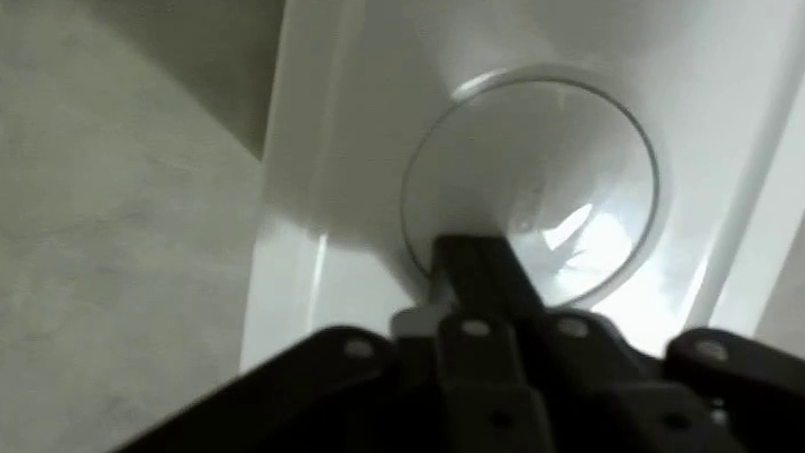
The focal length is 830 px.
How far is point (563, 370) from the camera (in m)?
0.117
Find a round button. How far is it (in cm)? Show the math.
Position in the image: (533, 170)
Edges: (417, 153), (652, 220)
Span in the image = √((652 − 417)² + (220 − 153)²) = 244 px
Actual span ≈ 5.0 cm
Depth = focal length × actual span / span in the image = 830 × 5.0 / 244 = 17.0 cm
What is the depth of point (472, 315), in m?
0.131
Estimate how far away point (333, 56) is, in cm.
15.5
